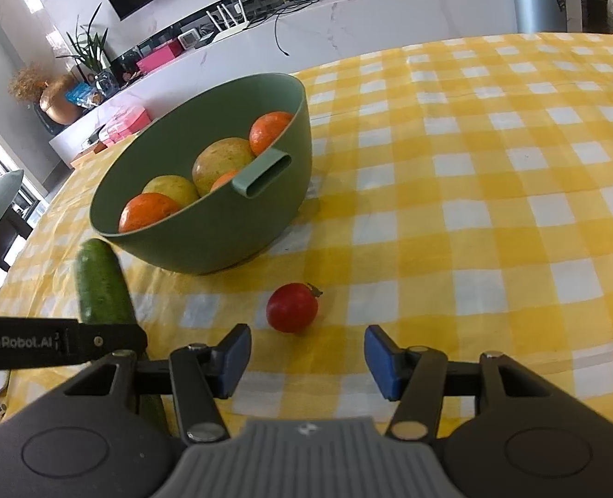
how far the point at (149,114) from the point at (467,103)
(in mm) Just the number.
1974

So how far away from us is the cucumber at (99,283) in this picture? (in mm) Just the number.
188

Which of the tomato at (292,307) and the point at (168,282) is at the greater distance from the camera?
point at (168,282)

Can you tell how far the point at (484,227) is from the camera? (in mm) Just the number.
199

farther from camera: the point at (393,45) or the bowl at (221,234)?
point at (393,45)

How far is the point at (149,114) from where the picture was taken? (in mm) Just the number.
1798

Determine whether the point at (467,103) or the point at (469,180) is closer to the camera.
point at (469,180)

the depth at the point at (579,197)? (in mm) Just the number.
182

